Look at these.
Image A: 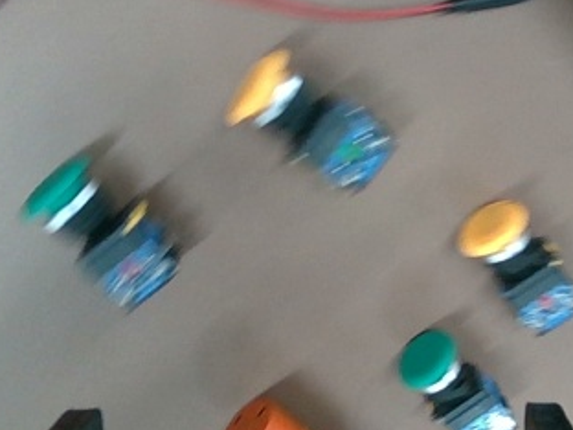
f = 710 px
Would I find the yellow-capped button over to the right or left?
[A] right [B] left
A
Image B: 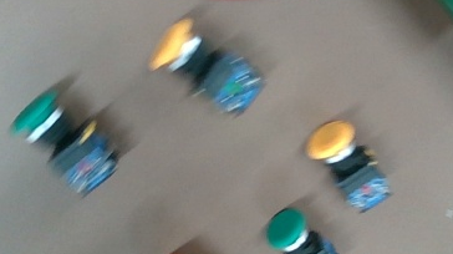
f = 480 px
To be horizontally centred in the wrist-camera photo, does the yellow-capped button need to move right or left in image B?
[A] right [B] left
B
